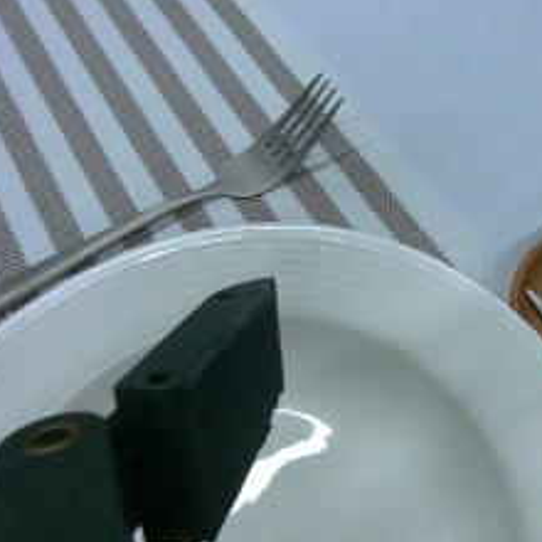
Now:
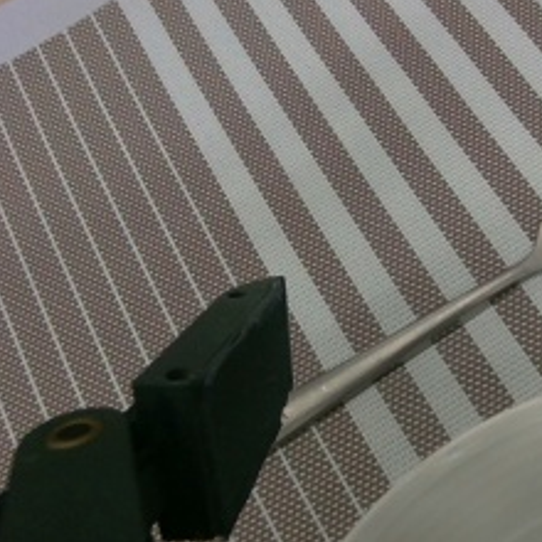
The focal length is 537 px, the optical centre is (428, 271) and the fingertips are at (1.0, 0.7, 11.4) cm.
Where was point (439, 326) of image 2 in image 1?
[130, 233]
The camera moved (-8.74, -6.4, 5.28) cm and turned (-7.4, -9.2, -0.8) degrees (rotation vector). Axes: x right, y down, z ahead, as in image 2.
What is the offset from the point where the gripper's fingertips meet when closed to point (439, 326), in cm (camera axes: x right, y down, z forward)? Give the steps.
Same point in image 1: (130, 233)
Lens distortion: small
Without the rotation = (130, 233) rotated by (7.4, 9.2, 0.8) degrees = (231, 164)
Shift in x = 231 − 439 = -208 px
Pixels from centre = 231 − 428 = -197 px
Depth = (focal length × move right − pixels from centre × move ahead) ÷ shift = (537 × (-8.74) − (-197) × 5.28) ÷ (-208) = (-4693.38 − (-1040.16)) ÷ (-208) = -3653.22 ÷ (-208) = 17.6 cm
Right of the camera = (x − centre x) × depth ÷ focal length = (439 − 428) × 17.6 ÷ 537 = 0.4 cm
Down from the camera = (y − centre y) × depth ÷ focal length = (326 − 271) × 17.6 ÷ 537 = 1.8 cm
From the fingertips = (right, down, depth) − fingertips = (0.4, 1.8, 17.6) − (1.0, 0.7, 11.4) = (-0.6, 1.1, 6.2) cm
Is that point where the fingertips would close? no
